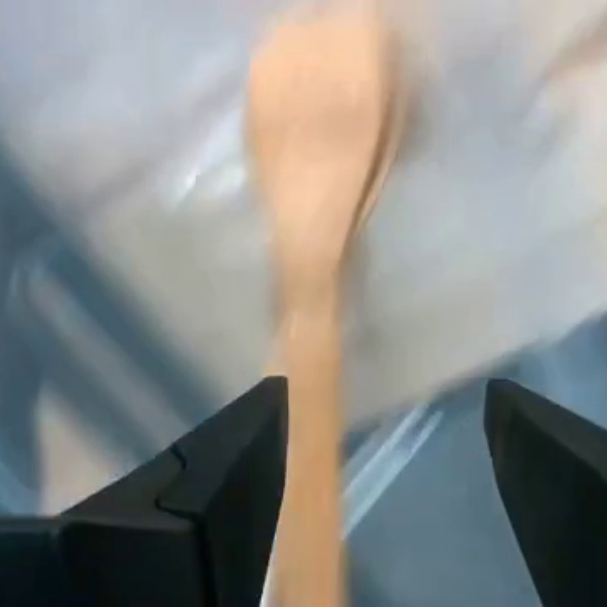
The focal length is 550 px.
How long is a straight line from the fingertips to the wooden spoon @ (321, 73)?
~16.7 centimetres

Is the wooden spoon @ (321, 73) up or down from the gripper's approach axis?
up

